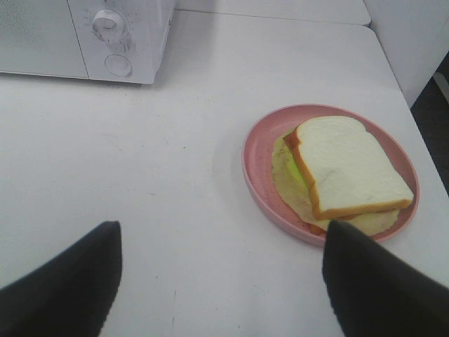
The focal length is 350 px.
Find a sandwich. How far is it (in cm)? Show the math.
Location: (332, 171)
Edge pixels: (299, 125), (373, 234)
Span in the image = √((373 - 299)² + (234 - 125)²) = 132 px
Actual span ≈ 14.9 cm
Distance = focal length × actual span / span in the image = 350 × 14.9 / 132 = 39.5 cm
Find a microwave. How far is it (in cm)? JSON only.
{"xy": [105, 40], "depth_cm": 43.9}
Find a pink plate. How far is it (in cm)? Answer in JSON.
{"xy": [283, 119], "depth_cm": 47.9}
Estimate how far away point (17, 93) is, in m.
0.506
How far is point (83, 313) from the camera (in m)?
0.090
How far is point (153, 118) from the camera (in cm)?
49.3
